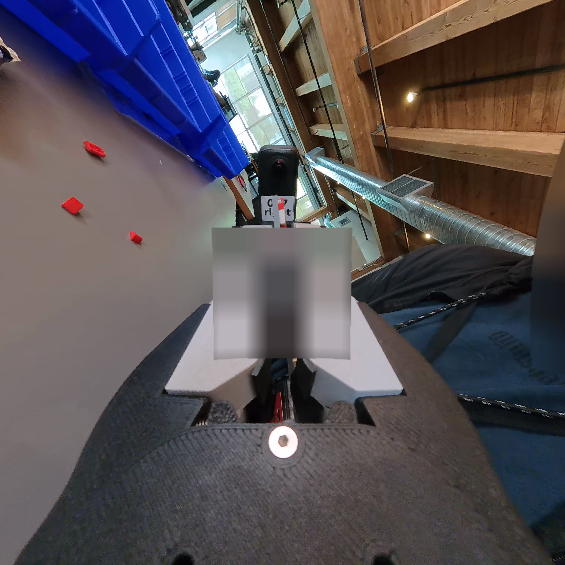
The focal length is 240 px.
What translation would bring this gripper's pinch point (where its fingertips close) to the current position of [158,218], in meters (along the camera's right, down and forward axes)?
(-0.137, -0.054, 0.109)

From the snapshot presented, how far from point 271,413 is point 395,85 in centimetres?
497.7

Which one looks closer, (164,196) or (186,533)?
(186,533)

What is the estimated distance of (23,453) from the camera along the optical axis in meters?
0.086

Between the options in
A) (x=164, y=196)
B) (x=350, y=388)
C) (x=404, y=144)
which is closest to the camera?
(x=350, y=388)

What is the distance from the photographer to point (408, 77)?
11.039ft

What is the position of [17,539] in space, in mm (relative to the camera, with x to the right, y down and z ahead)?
(-86, 83, 77)

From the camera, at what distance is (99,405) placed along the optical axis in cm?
11.7

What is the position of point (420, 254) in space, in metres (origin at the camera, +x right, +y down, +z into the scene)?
(0.240, -0.049, 0.412)

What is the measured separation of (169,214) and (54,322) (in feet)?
0.671

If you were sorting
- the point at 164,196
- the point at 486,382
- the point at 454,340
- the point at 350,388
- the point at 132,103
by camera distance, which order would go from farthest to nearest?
the point at 132,103
the point at 164,196
the point at 454,340
the point at 486,382
the point at 350,388

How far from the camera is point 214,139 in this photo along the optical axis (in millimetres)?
481

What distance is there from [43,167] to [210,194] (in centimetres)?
38.6

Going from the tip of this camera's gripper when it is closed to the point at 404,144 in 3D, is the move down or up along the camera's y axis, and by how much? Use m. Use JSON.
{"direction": "up", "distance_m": 2.136}

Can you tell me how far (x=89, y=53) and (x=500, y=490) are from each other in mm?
407

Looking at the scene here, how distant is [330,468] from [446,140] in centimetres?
405.2

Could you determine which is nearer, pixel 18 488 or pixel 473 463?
pixel 473 463

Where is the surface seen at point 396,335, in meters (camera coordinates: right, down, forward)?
(0.039, 0.018, 0.081)

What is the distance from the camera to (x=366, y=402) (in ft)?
0.203

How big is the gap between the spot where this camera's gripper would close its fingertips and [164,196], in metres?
0.233

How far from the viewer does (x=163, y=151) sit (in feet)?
1.242

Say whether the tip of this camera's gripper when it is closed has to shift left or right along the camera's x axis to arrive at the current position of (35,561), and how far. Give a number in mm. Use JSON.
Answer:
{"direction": "left", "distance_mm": 41}

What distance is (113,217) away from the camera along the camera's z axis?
0.635ft

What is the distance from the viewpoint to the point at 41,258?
0.125 metres

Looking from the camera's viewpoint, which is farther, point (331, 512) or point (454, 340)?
point (454, 340)

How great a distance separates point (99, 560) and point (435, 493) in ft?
0.187

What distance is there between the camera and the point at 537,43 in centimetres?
200.5
